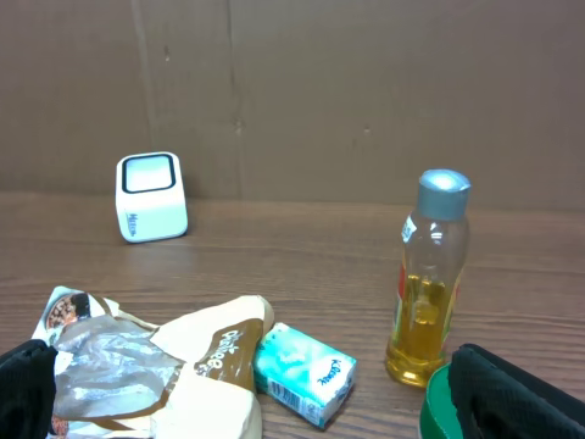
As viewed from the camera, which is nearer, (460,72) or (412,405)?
(412,405)

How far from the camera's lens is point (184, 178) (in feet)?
2.137

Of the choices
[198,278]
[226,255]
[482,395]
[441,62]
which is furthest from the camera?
[441,62]

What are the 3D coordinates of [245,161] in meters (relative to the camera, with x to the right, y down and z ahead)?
(-0.075, -0.092, 0.623)

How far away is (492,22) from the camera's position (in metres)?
0.498

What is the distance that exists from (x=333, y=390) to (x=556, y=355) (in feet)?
0.659

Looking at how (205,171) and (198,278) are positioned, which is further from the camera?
(205,171)

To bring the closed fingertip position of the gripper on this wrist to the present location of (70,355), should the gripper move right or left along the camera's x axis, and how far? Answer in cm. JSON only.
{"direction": "left", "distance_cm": 16.2}

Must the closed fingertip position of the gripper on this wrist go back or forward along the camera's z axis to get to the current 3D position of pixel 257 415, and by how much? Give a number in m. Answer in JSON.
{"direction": "forward", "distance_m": 0.179}

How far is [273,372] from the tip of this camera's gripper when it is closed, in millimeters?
219

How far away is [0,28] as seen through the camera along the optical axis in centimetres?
57.9

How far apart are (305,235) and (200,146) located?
9.04 inches

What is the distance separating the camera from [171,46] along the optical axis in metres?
0.558

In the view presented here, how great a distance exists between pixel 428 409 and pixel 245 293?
24.7 cm

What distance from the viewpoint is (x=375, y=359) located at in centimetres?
34.0

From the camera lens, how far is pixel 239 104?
583 mm

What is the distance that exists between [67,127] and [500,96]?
2.168 feet

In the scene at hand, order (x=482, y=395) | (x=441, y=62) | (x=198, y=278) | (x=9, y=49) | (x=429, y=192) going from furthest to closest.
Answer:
(x=9, y=49), (x=441, y=62), (x=198, y=278), (x=429, y=192), (x=482, y=395)

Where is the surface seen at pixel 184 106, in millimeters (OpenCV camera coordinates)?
(-166, -174, 595)

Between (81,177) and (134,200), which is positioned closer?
(134,200)

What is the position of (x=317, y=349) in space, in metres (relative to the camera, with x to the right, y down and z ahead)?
(0.019, 0.102, 0.313)

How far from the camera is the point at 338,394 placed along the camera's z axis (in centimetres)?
28.4

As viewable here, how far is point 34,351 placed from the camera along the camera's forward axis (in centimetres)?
8.3

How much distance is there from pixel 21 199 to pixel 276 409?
0.633 metres

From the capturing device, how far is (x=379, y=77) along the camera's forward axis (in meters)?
0.542

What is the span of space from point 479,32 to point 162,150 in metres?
0.478

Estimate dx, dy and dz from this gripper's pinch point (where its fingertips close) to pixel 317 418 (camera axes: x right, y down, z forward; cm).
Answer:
(2.5, 10.4, 18.2)
